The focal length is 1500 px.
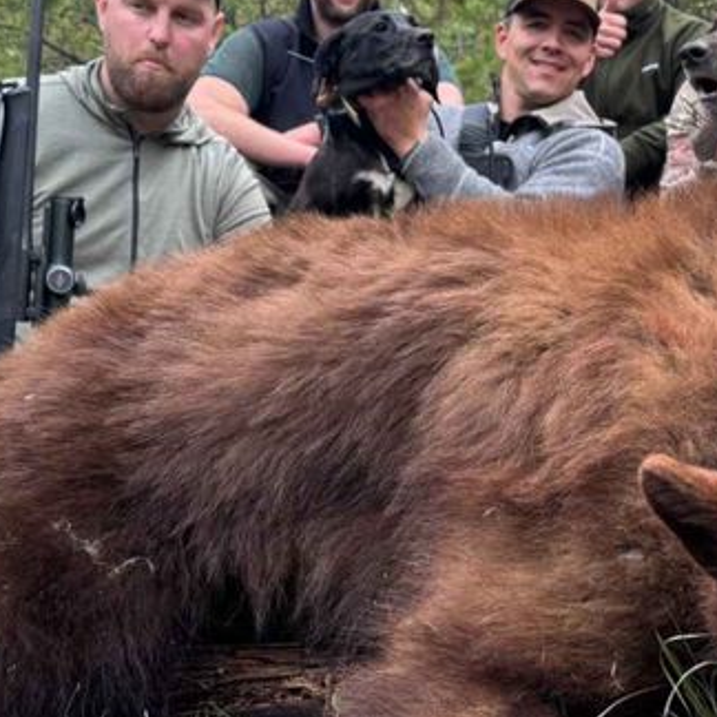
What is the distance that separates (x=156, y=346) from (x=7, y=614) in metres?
0.67

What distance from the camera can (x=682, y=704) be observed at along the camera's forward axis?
269 cm

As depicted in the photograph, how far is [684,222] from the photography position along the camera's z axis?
119 inches

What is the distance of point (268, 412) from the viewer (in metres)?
3.20

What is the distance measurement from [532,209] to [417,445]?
0.64 m

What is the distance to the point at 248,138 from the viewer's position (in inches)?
259

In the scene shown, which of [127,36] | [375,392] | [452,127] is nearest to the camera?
[375,392]

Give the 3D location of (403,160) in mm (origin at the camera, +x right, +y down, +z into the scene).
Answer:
(149, -629, 4808)

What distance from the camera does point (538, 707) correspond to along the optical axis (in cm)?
253

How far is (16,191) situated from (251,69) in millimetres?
2309

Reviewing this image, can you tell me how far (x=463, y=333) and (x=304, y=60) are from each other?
4131mm

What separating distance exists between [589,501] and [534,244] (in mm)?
732

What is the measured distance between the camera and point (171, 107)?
5.15 m

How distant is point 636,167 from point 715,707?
4.27m

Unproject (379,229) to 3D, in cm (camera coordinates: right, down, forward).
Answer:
(5, -30, 351)

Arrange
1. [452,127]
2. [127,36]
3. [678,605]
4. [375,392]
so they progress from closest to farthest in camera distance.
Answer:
[678,605], [375,392], [127,36], [452,127]

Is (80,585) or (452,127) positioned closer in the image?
(80,585)

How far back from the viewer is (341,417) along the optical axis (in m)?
3.15

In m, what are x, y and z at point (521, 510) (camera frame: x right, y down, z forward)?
(0.29, 0.27, 2.69)

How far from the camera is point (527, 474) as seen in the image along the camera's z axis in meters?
2.71

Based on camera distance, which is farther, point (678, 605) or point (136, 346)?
point (136, 346)

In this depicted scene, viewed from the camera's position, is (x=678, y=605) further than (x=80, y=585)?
No

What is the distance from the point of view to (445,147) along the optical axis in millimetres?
4800
